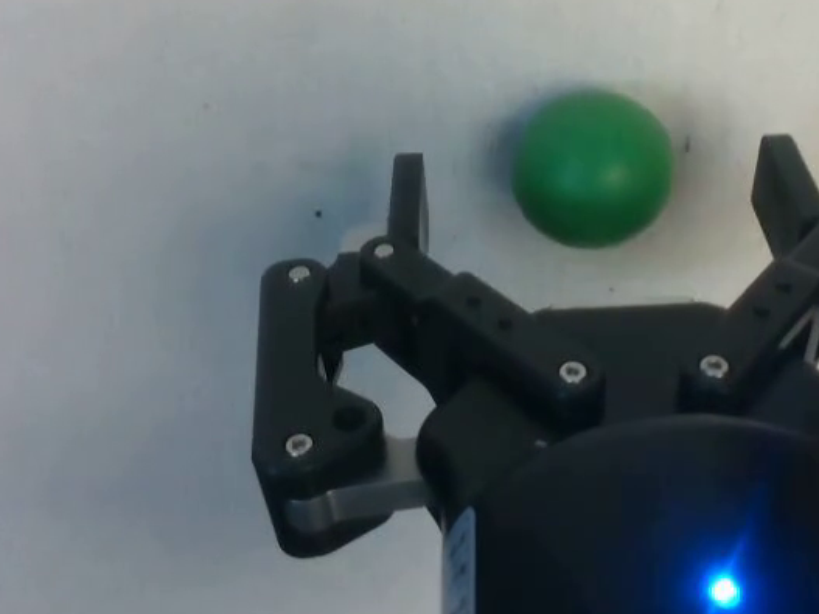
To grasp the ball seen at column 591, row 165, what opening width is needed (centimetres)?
4.4

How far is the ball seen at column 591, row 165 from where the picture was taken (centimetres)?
23.8

